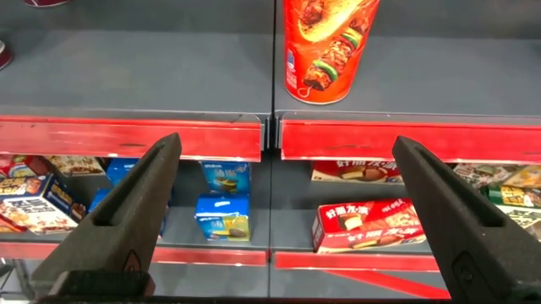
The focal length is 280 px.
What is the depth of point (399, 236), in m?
0.516
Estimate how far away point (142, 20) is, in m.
0.355
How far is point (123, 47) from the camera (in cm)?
32.0
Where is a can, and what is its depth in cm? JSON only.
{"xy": [327, 24], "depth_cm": 20.2}
